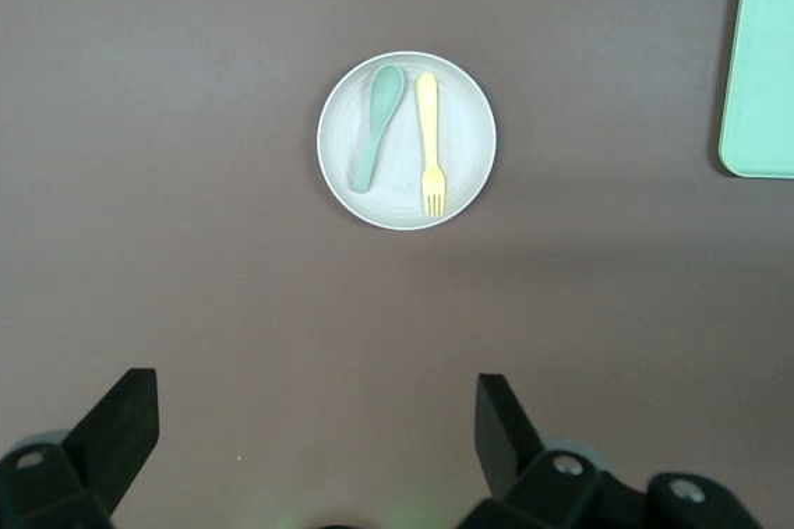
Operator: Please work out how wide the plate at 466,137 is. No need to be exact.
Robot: 20 cm
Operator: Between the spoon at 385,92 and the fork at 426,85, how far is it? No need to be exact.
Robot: 5 cm
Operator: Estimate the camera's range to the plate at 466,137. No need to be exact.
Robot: 62 cm
